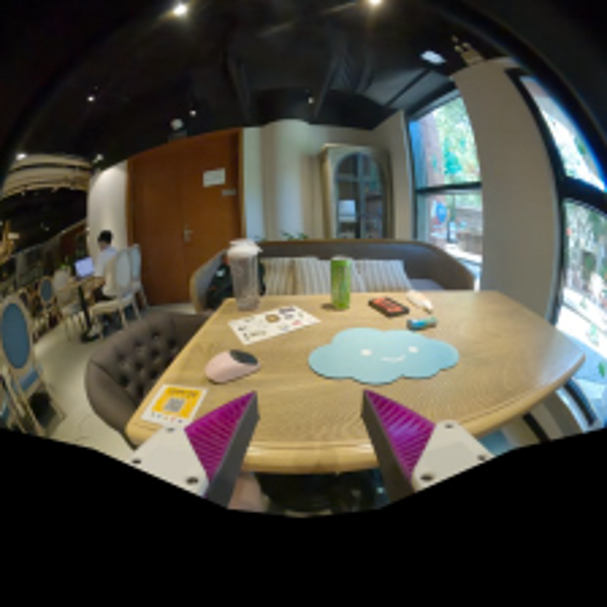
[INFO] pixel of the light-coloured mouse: (234, 361)
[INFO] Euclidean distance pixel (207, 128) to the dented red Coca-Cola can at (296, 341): Not found
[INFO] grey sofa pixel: (304, 269)
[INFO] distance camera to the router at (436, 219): No router in view
